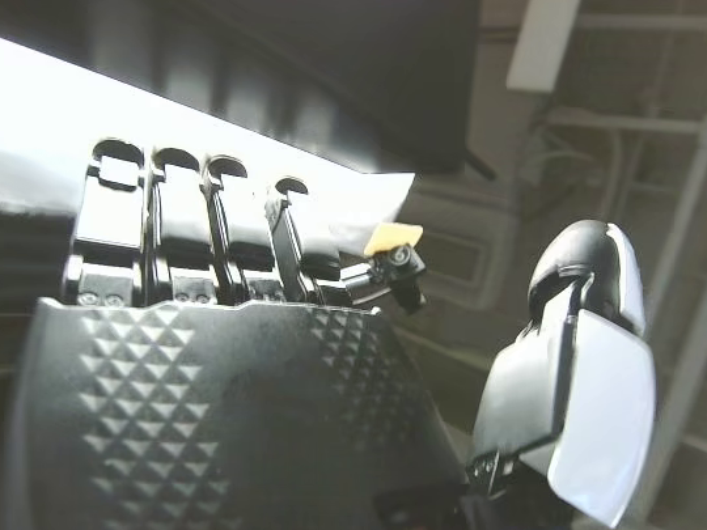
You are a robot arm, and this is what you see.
Pixel (x=670, y=295) is how far from the camera? Answer: 1.89m
Is pixel (x=593, y=35) less than 0.9m away from where the picture was taken? Answer: nope
Find the distance between pixel (x=660, y=76) and pixel (x=689, y=442). Answer: 1.70m
What depth would a depth sensor at the camera report for pixel (x=657, y=189)? Answer: 1.91m
What distance is pixel (x=689, y=442) from the camera at? Answer: 2.01m
What distance separates pixel (x=564, y=151) from the camera? Answer: 2.00m
Guess how far pixel (x=660, y=76) is from the lens. Answer: 1.90m
